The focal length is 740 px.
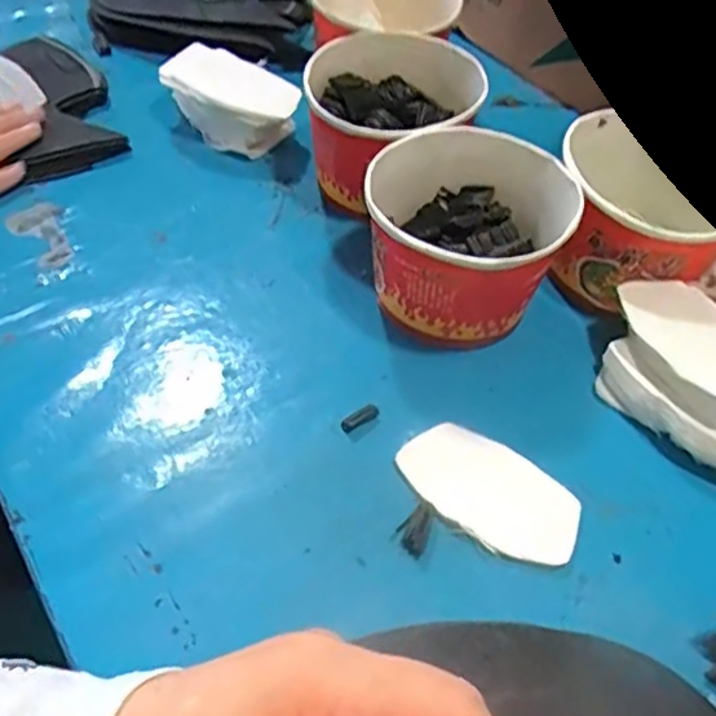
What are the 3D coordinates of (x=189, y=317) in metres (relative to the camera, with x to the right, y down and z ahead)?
(-0.101, -0.024, 0.445)

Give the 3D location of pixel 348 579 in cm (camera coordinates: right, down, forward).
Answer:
(-0.5, 10.7, 35.7)

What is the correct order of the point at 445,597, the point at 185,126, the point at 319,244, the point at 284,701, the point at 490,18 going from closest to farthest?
the point at 284,701 → the point at 445,597 → the point at 319,244 → the point at 185,126 → the point at 490,18

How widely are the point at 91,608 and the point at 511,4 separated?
0.591 m

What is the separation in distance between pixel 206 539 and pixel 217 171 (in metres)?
0.288

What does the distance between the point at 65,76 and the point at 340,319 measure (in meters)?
0.330

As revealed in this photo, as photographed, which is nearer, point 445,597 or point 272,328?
point 445,597

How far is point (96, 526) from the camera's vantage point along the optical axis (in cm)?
36.1

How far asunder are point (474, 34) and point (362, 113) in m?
0.262

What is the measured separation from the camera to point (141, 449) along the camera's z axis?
38.8cm

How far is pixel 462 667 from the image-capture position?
288 mm

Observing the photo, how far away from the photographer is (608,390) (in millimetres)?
436

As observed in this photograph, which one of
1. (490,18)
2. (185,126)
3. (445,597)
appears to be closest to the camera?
(445,597)

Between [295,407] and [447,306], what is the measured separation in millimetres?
102

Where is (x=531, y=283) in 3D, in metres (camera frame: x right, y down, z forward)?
(0.097, -0.042, 0.415)

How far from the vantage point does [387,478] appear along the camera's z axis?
38.7cm

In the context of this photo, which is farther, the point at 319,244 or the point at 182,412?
the point at 319,244

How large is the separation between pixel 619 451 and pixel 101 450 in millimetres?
281

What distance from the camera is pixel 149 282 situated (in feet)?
1.515

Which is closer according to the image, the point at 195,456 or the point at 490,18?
the point at 195,456

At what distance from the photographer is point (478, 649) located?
11.56 inches

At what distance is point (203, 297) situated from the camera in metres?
0.457

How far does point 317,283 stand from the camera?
0.476 metres
